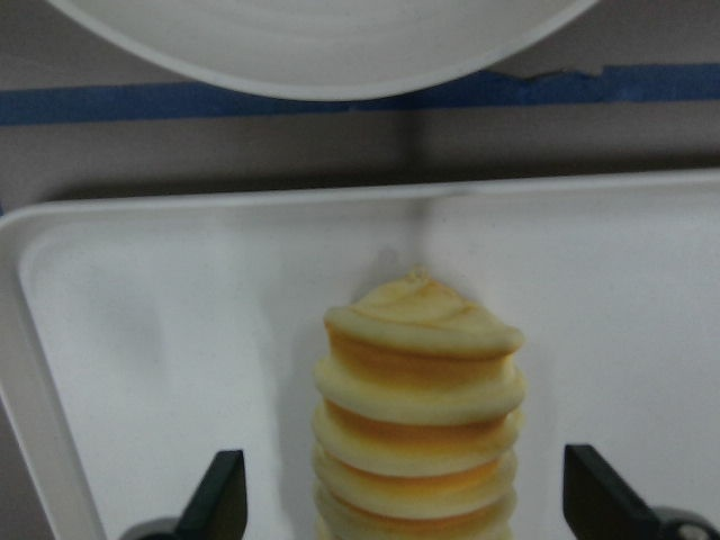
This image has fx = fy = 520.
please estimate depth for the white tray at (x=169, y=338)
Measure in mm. 179mm
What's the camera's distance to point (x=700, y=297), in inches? 6.7in
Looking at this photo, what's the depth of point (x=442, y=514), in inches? 5.9in
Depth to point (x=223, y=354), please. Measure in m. 0.181m
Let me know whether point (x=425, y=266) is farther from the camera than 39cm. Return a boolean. false
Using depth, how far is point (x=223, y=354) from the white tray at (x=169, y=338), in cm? 1.9cm
